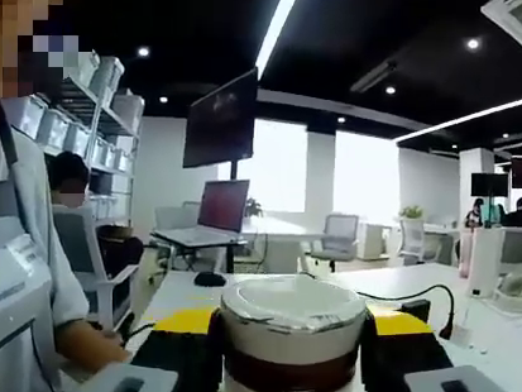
Q1. Say which is nearer to the lens: the spot at pixel (358, 217) or the spot at pixel (204, 284).
a. the spot at pixel (358, 217)
b. the spot at pixel (204, 284)
A1. b

Q2. Calculate the distance from the spot at pixel (190, 187) to the spot at pixel (186, 104).
a. 1.7 ft
b. 5.0 ft
c. 8.6 ft
d. 3.0 ft
A2. b

Q3. Is the distance from the camera to the spot at pixel (244, 270) smaller than the distance from the camera to the spot at pixel (190, 187)?
a. Yes
b. No
A3. a

Q4. quick check: the spot at pixel (246, 2) or the spot at pixel (186, 104) closer to cam?
a. the spot at pixel (246, 2)
b. the spot at pixel (186, 104)
A4. a

Q5. What distance is the spot at pixel (154, 124) from the camera at?
a. 124.0 ft
b. 30.5 ft
c. 61.5 ft
d. 15.1 ft
A5. d

Q6. Based on this photo, what's the distance between the spot at pixel (204, 284) and the spot at pixel (244, 270)?
a. 7.8 ft
b. 4.5 ft
c. 13.6 ft
A6. a

Q7. What's the length of the vector from the spot at pixel (154, 124) to the spot at pixel (246, 2)?
a. 10.3 ft
b. 5.3 ft
c. 2.8 ft
d. 19.8 ft
A7. a

